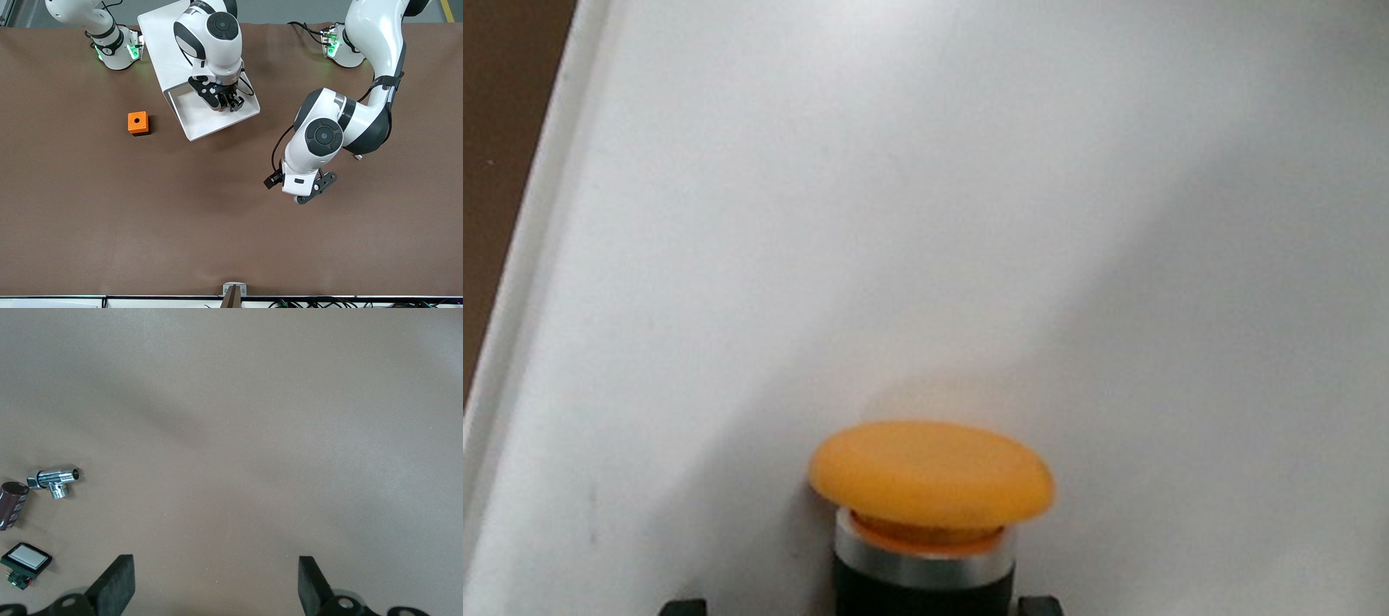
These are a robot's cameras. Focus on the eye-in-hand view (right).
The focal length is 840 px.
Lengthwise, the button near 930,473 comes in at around 3.7 cm.
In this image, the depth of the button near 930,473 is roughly 12.3 cm.
